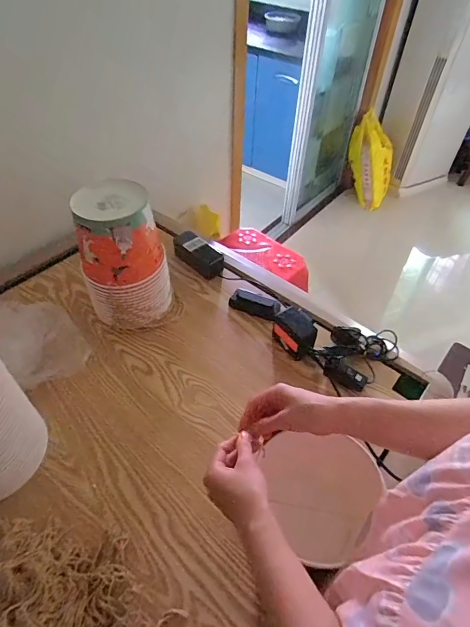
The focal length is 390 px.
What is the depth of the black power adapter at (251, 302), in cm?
84.8
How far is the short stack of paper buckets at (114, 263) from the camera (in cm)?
76.5
